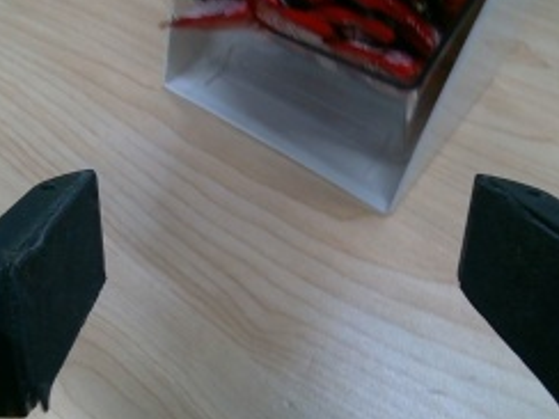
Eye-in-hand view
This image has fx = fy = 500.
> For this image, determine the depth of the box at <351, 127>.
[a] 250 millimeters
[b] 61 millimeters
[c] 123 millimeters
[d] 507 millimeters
[a] 250 millimeters
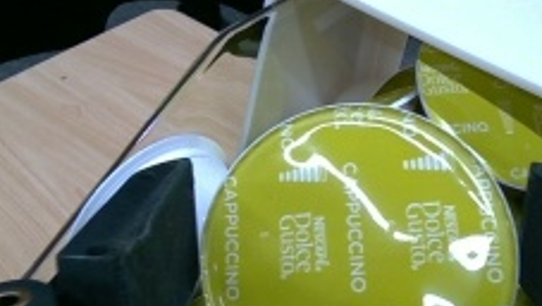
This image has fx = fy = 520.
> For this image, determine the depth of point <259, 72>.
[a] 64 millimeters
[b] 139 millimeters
[b] 139 millimeters
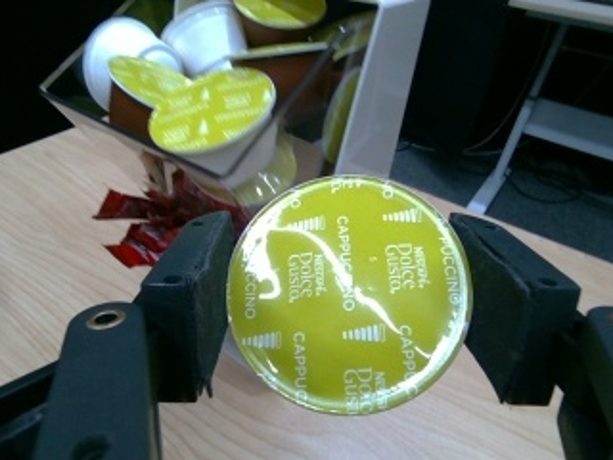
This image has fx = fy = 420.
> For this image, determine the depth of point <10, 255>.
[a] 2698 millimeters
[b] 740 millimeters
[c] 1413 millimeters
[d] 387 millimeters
[d] 387 millimeters
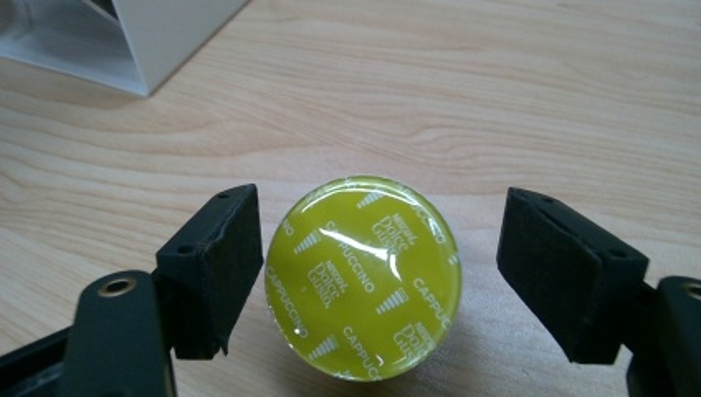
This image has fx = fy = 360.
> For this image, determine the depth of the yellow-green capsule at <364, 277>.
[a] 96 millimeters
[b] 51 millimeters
[a] 96 millimeters
